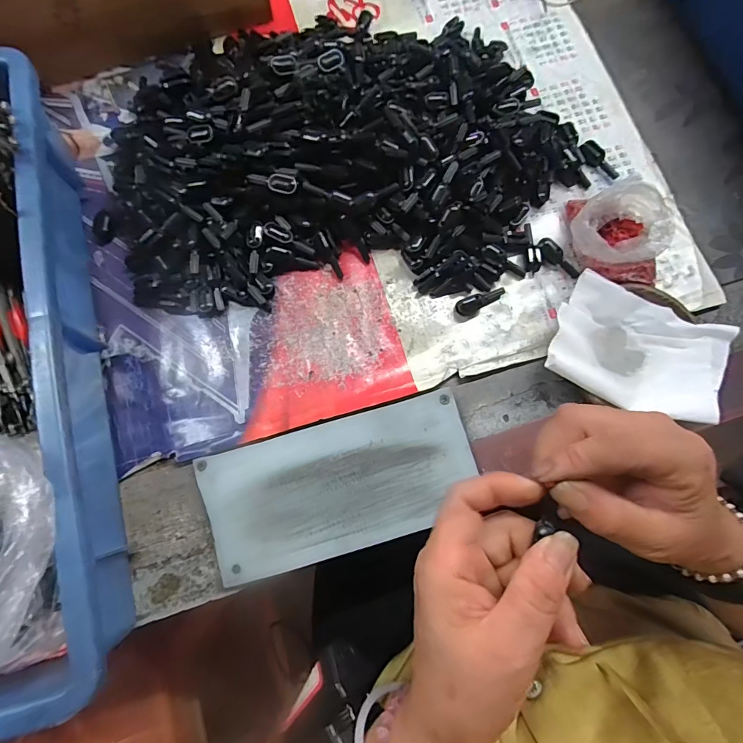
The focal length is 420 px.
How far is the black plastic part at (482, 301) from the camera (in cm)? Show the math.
Opposite edges: (455, 313), (505, 291)
Real size ≈ 4.5 cm
Size in the image = √((505 − 455)² + (313 − 291)²) = 55 px
Depth = focal length × real size / size in the image = 420 × 4.5 / 55 = 34.4 cm
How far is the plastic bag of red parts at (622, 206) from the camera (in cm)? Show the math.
Opposite edges: (569, 224), (675, 224)
Real size ≈ 8.7 cm
Size in the image = 675 − 569 = 106 px
Depth = focal length × real size / size in the image = 420 × 8.7 / 106 = 34.5 cm
